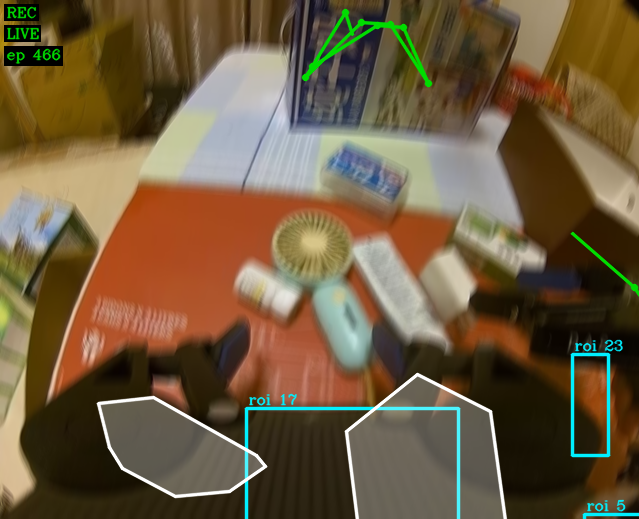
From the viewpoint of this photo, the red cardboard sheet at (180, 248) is 9.9 inches away.
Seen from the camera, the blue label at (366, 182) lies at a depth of 10.8 inches.
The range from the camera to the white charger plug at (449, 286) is 8.4 inches.
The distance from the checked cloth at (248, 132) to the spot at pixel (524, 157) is 14.9 inches.
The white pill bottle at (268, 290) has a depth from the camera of 8.2 inches.
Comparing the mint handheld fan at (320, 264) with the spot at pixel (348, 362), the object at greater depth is the mint handheld fan at (320, 264).
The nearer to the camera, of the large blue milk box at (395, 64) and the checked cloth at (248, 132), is the large blue milk box.
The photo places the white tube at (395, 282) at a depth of 9.6 inches.
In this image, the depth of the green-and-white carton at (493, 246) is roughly 10.0 inches.
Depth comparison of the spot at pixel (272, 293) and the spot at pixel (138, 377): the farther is the spot at pixel (272, 293).
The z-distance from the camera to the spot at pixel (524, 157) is 12.6 inches.
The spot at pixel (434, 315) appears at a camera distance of 8.6 inches.
